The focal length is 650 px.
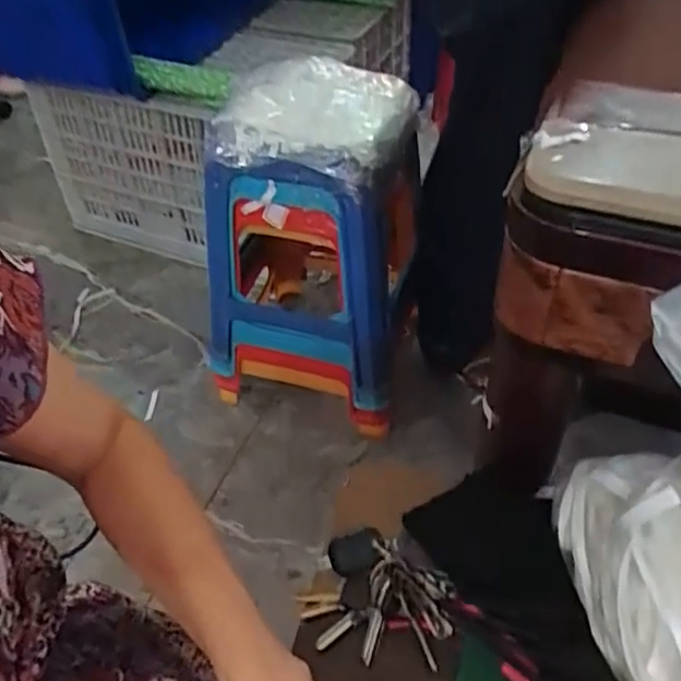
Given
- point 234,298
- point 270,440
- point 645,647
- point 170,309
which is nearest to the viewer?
point 645,647

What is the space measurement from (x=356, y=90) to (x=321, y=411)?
1.821 ft

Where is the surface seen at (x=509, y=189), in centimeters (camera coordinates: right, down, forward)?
(10.9, -9.8, 42.1)

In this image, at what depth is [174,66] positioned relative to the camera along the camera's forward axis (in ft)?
4.552

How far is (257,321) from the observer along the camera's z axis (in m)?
1.111

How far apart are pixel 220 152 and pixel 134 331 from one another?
0.685 meters

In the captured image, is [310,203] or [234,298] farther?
[234,298]

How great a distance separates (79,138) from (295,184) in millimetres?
885

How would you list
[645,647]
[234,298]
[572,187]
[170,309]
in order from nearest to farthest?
1. [645,647]
2. [572,187]
3. [234,298]
4. [170,309]

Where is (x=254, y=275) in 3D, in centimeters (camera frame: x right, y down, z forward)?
(-19.8, -15.0, 150.6)

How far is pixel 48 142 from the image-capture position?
1.637 metres

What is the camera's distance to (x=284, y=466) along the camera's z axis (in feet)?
4.055

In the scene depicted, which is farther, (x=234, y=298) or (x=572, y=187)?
(x=234, y=298)

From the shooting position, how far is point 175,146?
1.451 meters

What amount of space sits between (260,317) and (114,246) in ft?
2.574

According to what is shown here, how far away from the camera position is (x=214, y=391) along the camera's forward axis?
1262mm

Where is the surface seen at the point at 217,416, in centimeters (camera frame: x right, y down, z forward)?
(-23.4, 14.4, 124.1)

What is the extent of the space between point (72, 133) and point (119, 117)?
0.161 m

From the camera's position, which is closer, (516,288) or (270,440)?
(516,288)

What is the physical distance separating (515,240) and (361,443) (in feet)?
2.571

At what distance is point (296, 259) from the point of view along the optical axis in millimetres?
1463

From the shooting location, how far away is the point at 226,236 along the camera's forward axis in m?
1.062

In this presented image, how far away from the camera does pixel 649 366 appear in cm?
41.9
